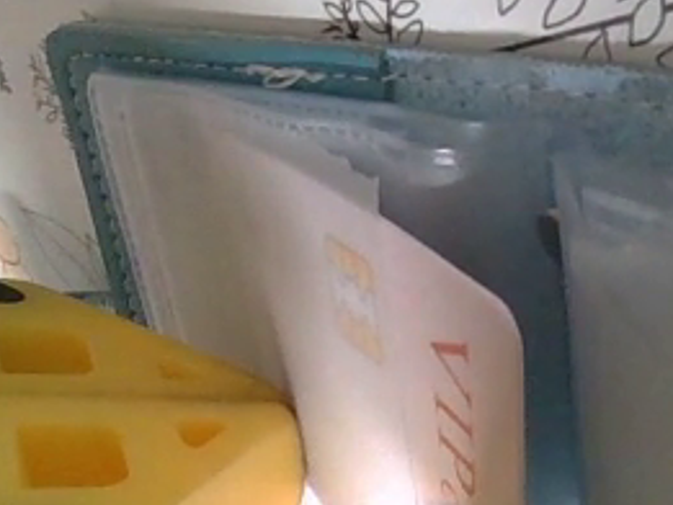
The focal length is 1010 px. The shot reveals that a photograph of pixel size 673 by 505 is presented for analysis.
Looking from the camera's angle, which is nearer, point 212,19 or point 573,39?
point 573,39

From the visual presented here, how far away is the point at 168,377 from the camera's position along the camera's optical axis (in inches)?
4.85

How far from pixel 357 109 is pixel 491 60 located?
0.02 metres

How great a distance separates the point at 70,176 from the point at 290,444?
0.06m

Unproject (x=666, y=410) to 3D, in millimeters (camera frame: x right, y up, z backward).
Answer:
(28, -14, -83)

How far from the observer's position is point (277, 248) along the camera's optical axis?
0.11m

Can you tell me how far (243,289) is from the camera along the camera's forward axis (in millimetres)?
123

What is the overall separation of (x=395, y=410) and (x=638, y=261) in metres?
0.03

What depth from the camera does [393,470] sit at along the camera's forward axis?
0.10 m

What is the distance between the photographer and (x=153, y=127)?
12.6cm

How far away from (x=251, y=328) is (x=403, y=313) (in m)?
0.04

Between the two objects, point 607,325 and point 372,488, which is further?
point 372,488

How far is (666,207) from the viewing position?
0.251ft

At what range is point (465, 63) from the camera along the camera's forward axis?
0.300ft

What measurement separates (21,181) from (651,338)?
0.12 meters

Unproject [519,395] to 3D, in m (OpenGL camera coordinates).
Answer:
(0.015, -0.011, -0.079)

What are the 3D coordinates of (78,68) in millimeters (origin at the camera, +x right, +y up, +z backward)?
(-33, 24, -135)

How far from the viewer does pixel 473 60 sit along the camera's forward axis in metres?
0.09

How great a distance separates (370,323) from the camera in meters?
0.10
